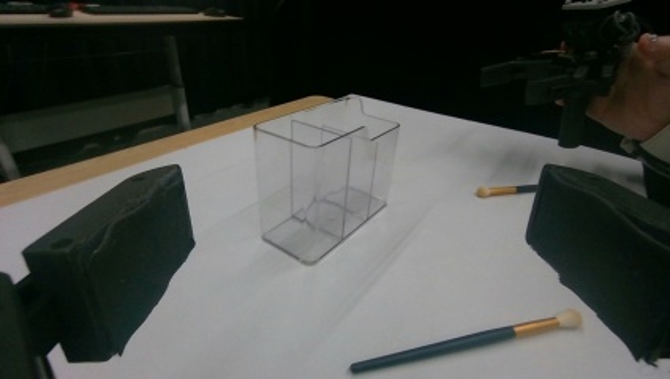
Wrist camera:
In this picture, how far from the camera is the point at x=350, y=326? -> Approx. 225 millimeters
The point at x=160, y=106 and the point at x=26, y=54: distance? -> Approx. 556 millimeters
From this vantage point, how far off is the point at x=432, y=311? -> Approx. 239 millimeters
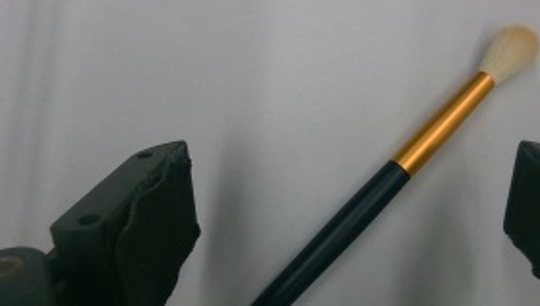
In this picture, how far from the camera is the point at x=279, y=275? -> Approx. 109 millimeters
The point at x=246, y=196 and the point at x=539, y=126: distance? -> Approx. 85 millimeters
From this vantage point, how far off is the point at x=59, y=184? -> Approx. 117 millimeters
